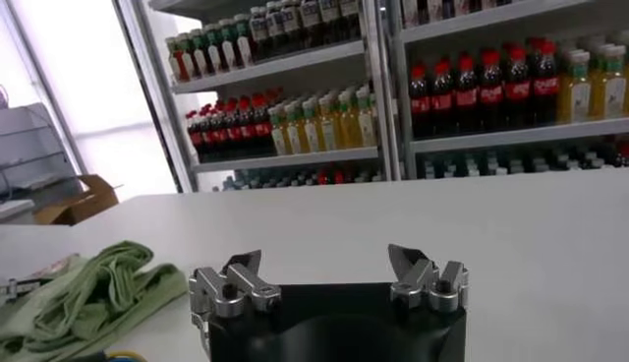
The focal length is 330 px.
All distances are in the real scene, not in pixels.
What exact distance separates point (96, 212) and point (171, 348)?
8.849 ft

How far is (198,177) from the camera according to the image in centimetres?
239.0

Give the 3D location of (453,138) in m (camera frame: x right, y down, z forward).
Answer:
(0.440, -0.151, 1.054)

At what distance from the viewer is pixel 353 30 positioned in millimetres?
1119

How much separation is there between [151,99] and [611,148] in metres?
1.692

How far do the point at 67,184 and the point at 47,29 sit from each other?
4.019 feet

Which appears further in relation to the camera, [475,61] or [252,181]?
[252,181]

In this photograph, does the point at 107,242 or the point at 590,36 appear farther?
the point at 590,36

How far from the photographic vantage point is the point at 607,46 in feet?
2.968

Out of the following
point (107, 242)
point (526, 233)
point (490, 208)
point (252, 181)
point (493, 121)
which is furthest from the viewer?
point (252, 181)

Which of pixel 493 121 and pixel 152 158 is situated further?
pixel 152 158

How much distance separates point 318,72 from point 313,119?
33.8 cm

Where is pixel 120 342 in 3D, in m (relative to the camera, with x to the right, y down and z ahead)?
(-0.224, 0.179, 0.366)

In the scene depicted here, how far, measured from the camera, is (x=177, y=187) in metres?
1.480

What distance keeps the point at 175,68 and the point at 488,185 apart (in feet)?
4.435

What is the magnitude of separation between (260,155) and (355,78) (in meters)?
0.531

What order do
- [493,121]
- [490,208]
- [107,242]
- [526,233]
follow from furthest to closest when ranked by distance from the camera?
[493,121] > [107,242] > [490,208] > [526,233]

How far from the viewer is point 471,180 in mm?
567

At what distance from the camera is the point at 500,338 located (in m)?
0.278

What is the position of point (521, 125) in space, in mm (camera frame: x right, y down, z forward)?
(632, -184, 1006)

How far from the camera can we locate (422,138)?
1114 millimetres

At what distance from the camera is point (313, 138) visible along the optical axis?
125.6cm

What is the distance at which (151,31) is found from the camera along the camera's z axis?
2.109 m
